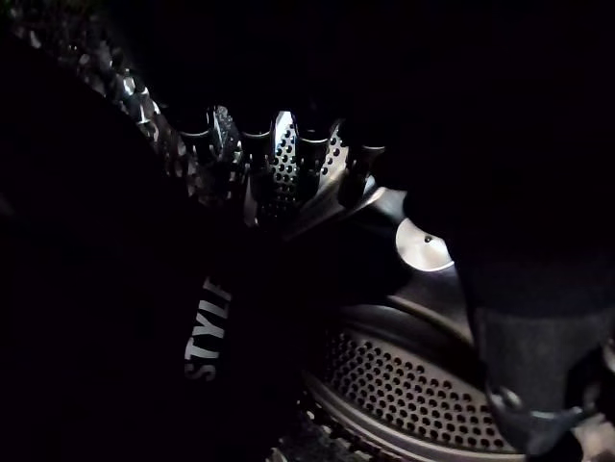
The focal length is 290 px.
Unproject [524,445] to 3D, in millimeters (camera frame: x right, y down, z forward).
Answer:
(64, 62, 88)

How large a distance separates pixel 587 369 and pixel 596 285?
0.031 m

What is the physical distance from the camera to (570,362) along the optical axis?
71mm

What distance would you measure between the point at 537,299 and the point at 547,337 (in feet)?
0.036

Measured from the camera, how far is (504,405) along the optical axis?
0.084 metres

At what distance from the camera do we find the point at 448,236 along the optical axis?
0.227 feet

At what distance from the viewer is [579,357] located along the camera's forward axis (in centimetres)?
7.0

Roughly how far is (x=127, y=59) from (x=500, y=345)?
11.5 cm

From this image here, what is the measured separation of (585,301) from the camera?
0.063 metres

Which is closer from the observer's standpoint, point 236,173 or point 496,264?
point 496,264

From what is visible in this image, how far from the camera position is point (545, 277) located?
2.49 inches

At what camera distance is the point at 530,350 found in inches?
2.88

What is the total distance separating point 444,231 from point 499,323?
2.9cm

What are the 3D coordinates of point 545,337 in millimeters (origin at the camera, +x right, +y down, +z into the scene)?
(56, 23, 70)

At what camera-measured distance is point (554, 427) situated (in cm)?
8.3

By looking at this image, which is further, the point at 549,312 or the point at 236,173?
the point at 236,173

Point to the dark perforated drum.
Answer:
(413, 394)

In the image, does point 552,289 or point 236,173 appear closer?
point 552,289
